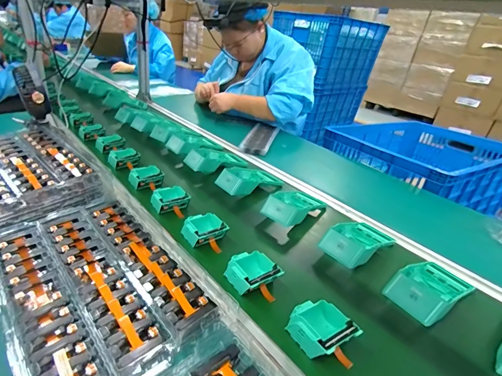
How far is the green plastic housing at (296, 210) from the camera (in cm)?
74.9
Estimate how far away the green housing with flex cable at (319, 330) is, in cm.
45.3
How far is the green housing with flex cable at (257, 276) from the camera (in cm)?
54.5
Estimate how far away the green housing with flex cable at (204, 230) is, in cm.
63.8
